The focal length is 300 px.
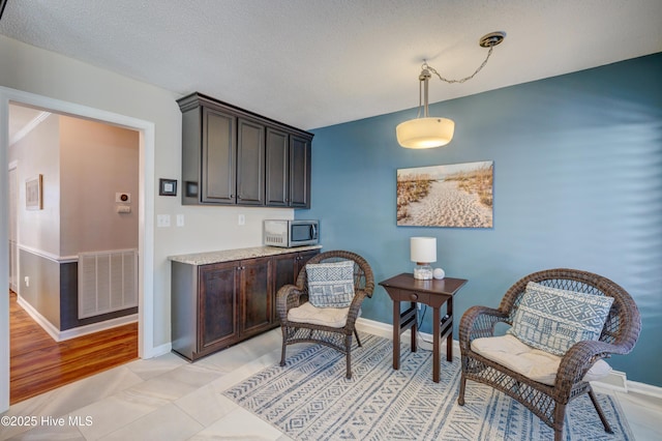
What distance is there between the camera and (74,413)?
192 centimetres

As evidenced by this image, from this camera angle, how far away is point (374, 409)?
2000mm

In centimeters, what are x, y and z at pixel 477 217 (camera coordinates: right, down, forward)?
(135, -2, 274)

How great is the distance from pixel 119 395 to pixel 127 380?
0.21m

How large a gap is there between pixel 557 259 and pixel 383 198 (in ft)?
5.39

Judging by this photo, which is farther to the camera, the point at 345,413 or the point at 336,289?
the point at 336,289

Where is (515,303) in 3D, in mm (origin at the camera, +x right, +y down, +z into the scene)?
(1432, 646, 2305)

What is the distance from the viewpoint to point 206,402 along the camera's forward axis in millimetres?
2055

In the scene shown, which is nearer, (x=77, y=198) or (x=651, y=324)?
(x=651, y=324)

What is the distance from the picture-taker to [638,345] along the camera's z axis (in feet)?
7.10

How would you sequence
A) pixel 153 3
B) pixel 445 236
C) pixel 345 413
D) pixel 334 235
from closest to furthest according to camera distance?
pixel 153 3
pixel 345 413
pixel 445 236
pixel 334 235

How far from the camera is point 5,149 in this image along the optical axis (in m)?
1.91

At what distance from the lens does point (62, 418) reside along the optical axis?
187 centimetres

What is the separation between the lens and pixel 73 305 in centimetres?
312

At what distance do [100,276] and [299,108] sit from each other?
2.89 meters

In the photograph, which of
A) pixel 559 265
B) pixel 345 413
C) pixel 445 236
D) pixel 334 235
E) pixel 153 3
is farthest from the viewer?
pixel 334 235

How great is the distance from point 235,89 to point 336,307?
86.4 inches

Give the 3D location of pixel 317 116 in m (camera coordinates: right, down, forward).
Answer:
(-0.16, -1.18, 3.37)

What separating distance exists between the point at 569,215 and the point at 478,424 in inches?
67.8

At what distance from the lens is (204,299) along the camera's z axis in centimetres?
258

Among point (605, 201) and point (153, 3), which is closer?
point (153, 3)

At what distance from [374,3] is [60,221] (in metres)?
3.57

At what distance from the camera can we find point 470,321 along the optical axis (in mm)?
2051
